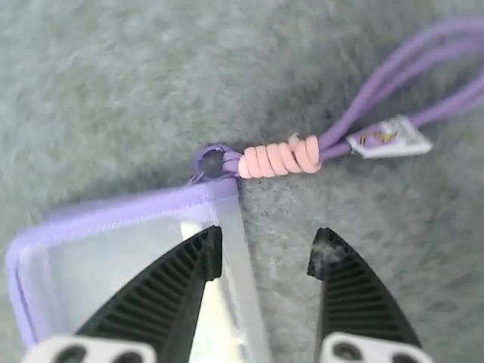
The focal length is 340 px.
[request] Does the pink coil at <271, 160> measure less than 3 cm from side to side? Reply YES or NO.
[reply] YES
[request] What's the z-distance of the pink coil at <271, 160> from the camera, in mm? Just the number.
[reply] 171
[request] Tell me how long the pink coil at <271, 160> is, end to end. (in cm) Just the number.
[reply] 4
